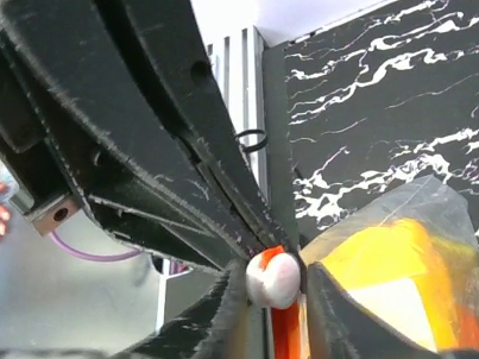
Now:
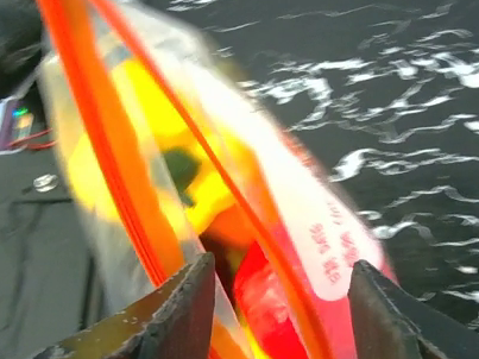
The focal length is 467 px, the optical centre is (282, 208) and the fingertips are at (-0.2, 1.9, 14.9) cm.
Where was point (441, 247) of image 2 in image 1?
out of view
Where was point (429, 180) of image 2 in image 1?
out of view
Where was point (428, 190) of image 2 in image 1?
out of view
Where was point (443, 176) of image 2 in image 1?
out of view
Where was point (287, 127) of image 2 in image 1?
[417, 204]
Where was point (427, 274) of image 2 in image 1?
out of view
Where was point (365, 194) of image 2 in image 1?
out of view
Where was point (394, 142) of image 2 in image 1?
out of view
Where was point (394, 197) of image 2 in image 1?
out of view
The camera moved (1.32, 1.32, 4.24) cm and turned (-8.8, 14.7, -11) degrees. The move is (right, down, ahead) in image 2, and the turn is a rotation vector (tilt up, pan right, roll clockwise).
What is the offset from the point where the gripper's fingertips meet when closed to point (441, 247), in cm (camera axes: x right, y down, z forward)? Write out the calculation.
In image 1: out of view, so can't triangulate
Depth ≈ 34.8 cm
Right of the camera = (x − centre x) × depth / focal length = (441 − 282) × 34.8 / 467 = 11.8 cm
Down from the camera = (y − centre y) × depth / focal length = (247 − 208) × 34.8 / 467 = 2.9 cm
Offset = (right, down, depth) − fingertips = (11.8, 2.9, 34.8) − (-0.2, 1.9, 14.9) = (12.0, 1.0, 19.9) cm
Is that point where the fingertips would close? no
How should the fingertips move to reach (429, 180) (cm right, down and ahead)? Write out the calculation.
In image 1: out of view, so can't triangulate
Depth ≈ 36.8 cm
Right of the camera = (x − centre x) × depth / focal length = (429 − 282) × 36.8 / 467 = 11.6 cm
Down from the camera = (y − centre y) × depth / focal length = (180 − 208) × 36.8 / 467 = -2.2 cm
Offset = (right, down, depth) − fingertips = (11.6, -2.2, 36.8) − (-0.2, 1.9, 14.9) = (11.8, -4.1, 21.9) cm
Is that point where the fingertips would close? no
